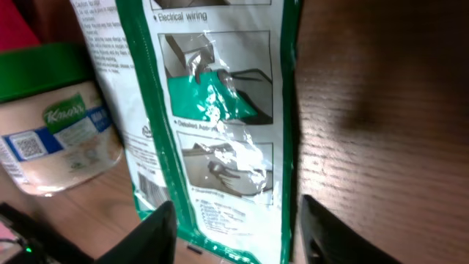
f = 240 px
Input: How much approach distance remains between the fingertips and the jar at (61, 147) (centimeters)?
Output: 4.9 centimeters
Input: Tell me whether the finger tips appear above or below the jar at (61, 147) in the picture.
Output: below
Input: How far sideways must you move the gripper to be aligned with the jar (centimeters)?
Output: 10.0 centimeters to the left
